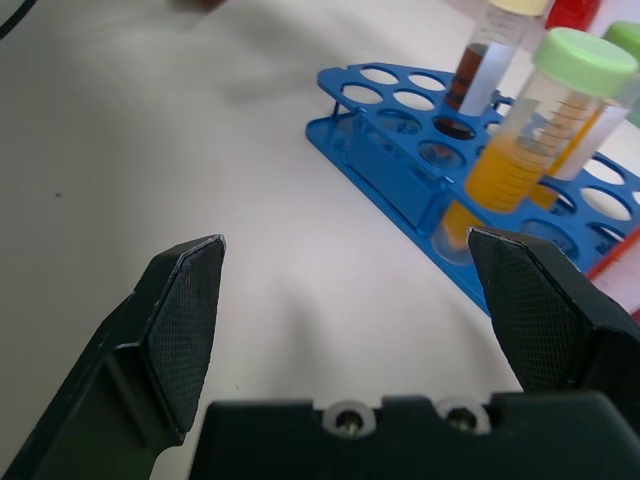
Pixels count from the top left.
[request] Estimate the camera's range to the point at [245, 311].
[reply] 17.6 centimetres
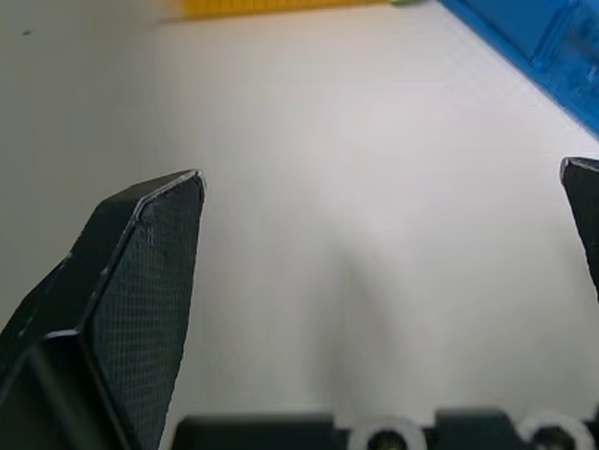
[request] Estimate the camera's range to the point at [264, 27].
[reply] 23.3 centimetres
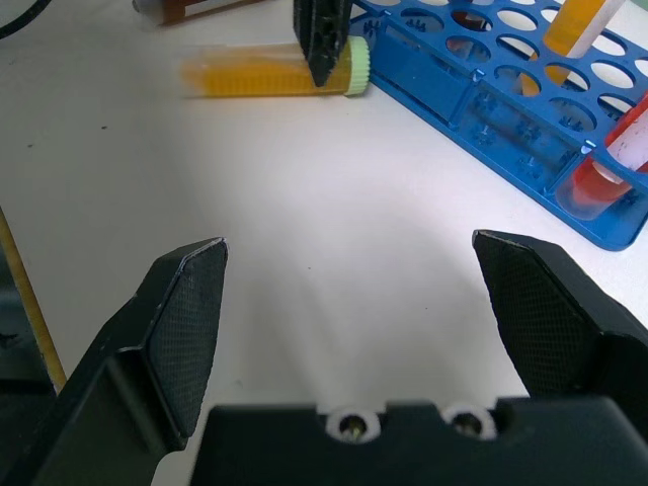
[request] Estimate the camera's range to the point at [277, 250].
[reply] 18.9 centimetres
